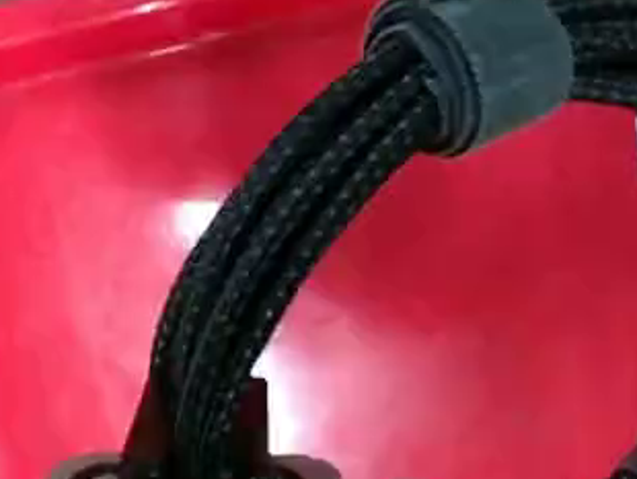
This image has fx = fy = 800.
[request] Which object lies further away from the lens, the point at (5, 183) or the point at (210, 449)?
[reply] the point at (5, 183)
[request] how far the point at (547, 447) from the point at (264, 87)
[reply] 16.6cm
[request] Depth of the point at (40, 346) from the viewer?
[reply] 28.1cm
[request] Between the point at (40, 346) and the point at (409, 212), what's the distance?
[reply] 13.9cm
